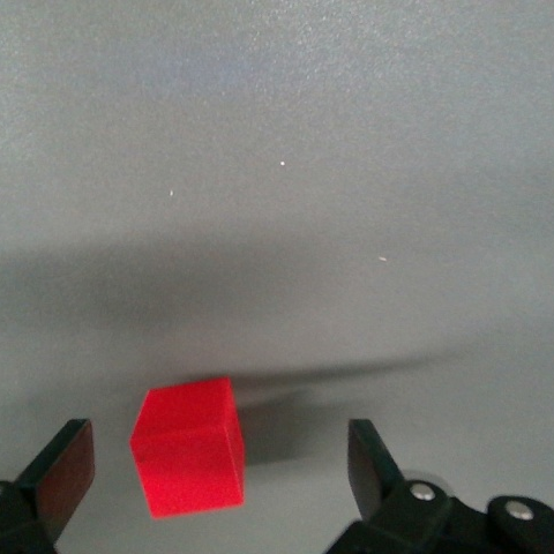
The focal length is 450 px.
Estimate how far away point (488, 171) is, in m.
0.163
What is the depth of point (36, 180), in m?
0.163
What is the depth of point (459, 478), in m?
0.197
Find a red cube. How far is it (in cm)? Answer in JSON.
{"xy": [188, 447], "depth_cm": 14.4}
